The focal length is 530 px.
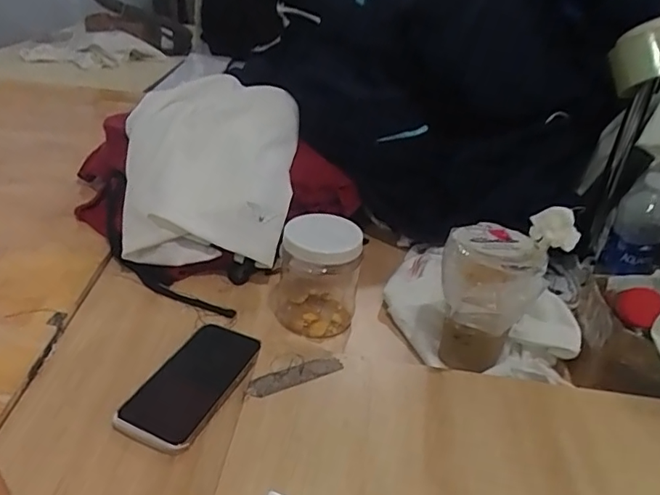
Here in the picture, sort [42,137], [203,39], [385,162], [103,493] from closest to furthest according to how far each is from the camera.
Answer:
1. [103,493]
2. [385,162]
3. [42,137]
4. [203,39]

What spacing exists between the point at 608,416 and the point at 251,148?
0.531 m

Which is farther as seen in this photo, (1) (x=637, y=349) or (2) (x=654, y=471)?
(1) (x=637, y=349)

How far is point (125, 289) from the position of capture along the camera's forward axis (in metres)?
0.673

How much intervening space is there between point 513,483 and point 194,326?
378mm

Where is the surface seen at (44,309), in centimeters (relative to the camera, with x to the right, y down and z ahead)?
(-32.5, 7.1, 60.2)

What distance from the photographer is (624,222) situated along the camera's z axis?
0.690 meters

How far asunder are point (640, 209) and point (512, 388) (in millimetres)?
317

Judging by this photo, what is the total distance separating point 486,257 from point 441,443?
19.1 centimetres

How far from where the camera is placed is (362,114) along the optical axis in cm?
84.0

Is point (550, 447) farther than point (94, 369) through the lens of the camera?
No

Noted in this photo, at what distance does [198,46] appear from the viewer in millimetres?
1910

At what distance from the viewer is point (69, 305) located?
617 mm

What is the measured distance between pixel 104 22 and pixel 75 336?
1.416m

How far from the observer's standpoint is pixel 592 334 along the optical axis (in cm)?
60.4

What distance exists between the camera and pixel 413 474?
42.8cm

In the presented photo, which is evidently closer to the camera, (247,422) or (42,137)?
(247,422)

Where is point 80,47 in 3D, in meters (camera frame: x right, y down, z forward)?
(-0.702, -0.564, 1.490)

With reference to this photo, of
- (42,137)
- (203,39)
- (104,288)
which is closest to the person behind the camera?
(104,288)

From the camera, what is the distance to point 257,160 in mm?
722

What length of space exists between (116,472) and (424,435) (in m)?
0.273

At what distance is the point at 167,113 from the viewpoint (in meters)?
0.771

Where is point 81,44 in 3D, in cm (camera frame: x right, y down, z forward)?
(-70.1, -57.3, 149.2)
